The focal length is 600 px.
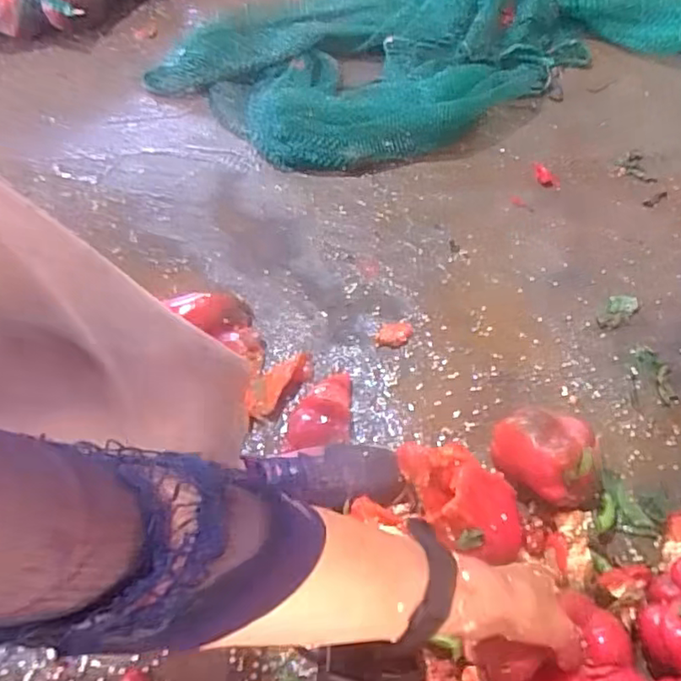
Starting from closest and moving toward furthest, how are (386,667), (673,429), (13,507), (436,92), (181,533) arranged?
(13,507) → (181,533) → (386,667) → (673,429) → (436,92)

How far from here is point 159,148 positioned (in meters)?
0.98

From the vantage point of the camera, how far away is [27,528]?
226mm

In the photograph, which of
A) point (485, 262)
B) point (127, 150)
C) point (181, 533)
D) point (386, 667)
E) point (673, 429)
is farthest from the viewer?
point (127, 150)

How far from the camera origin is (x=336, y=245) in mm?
820

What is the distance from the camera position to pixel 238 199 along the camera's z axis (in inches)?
34.96

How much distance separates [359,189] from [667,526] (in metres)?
0.59

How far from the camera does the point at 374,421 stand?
67.5 centimetres

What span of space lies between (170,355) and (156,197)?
50.3 centimetres

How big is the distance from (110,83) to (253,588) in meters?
1.05

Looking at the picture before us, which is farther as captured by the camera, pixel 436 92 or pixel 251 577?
pixel 436 92

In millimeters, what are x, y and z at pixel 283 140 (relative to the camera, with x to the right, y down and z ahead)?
(-76, -301, 901)

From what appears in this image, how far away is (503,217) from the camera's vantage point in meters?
0.80

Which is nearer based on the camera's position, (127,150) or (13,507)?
(13,507)

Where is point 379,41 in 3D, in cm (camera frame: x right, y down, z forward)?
(7.5, -53.5, 103.4)

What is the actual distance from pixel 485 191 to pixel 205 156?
1.427ft

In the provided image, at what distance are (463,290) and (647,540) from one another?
13.97 inches

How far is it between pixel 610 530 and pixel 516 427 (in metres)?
0.14

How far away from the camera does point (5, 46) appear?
3.825 feet

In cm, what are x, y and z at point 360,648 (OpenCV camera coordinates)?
(1.6, 18.0, 36.9)

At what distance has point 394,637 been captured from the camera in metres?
0.36

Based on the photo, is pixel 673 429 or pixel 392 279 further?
pixel 392 279

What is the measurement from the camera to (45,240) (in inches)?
14.63
